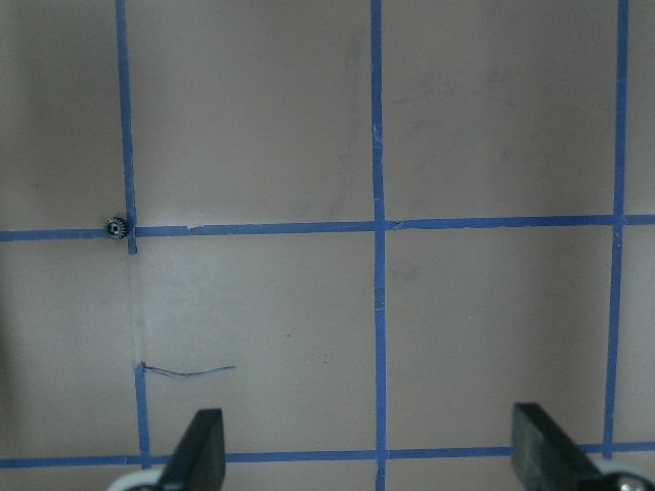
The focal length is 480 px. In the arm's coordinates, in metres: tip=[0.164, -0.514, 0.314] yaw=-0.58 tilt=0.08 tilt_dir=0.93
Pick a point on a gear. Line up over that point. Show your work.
Gear: pixel (115, 225)
Where the gripper would land: (341, 292)
Error right in the picture ≈ -0.221 m
Error up in the picture ≈ 0.074 m
Picture right, in the arm's axes = (cos(yaw), sin(yaw)) = (cos(-0.58), sin(-0.58)) = (0.836, -0.548)
Picture up, in the arm's axes = (-sin(yaw), cos(yaw)) = (0.548, 0.836)
Move = error right × picture right + error up × picture up = -0.221 × (0.836, -0.548) + 0.074 × (0.548, 0.836) = (-0.144, 0.183) m
Target = tip + move = (0.164, -0.514) + (-0.144, 0.183) = (0.020, -0.331) m
Length of the move = √((-0.144)² + 0.183²) = 0.233 m
Lined up to begin with (within 0.02 m)? 0.233 ≥ 0.02, so no
